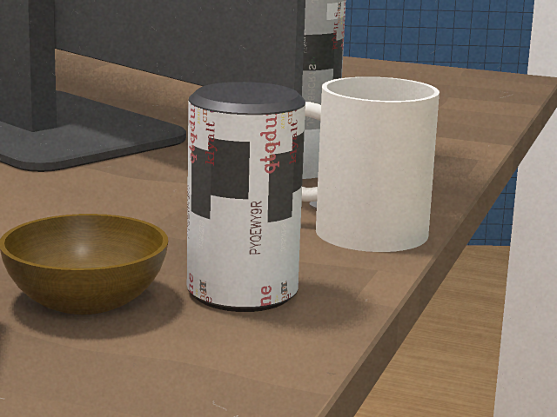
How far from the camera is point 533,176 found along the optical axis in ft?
6.633

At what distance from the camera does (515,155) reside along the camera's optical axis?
1068 millimetres

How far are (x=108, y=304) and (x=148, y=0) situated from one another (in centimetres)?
33.1

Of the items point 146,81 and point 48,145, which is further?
point 146,81

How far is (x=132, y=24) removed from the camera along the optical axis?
0.924 m

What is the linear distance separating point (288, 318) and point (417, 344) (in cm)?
215.1

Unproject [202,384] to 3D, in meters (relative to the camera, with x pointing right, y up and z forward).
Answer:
(-0.038, -0.088, 0.588)

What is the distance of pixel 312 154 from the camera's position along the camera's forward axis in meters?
0.931

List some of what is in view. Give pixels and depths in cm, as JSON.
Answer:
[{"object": "mug", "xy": [374, 162], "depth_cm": 76.1}, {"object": "can", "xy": [244, 195], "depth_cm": 65.0}]

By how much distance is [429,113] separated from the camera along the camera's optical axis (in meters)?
0.765

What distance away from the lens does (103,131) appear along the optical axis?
40.01 inches

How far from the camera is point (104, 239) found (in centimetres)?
71.7

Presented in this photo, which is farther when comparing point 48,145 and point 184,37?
point 48,145

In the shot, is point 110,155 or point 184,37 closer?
point 184,37

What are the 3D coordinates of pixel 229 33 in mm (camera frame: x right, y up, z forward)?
(-35, 126, 848)

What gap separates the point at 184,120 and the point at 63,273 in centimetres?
49.1

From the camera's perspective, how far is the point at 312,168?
93.5cm

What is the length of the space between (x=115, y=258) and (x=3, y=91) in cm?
36.9
